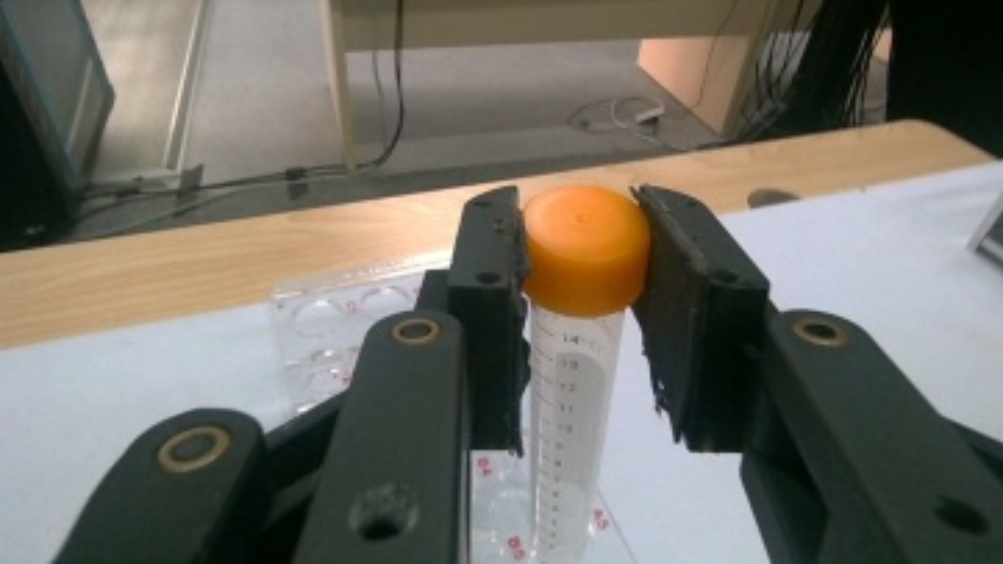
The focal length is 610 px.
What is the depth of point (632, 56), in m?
2.38
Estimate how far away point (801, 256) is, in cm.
36.7
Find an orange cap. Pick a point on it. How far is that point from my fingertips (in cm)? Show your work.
Where the fingertips would meet: at (569, 241), depth ≈ 11.2 cm
Orange cap: at (587, 248), depth ≈ 8.9 cm
Ahead = object depth - fingertip depth = 8.9 - 11.2 = -2.3 cm
Right of the fingertips ≈ 0.1 cm
Down from the fingertips ≈ 0.1 cm
Total distance = √(ahead² + right² + down²) = √((-2.3)² + 0.1² + 0.1²) = 2.3 cm
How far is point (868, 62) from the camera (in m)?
1.36
